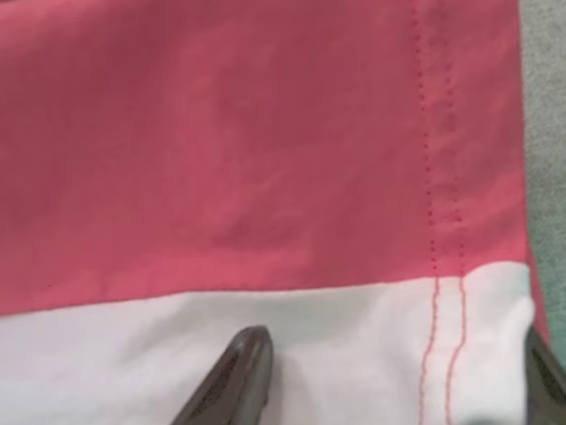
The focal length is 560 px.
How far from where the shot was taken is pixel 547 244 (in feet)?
0.358

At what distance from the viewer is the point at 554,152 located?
12.4cm

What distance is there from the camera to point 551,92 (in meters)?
0.135

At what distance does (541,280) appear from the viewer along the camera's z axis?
10.4cm

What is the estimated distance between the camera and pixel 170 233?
0.397ft
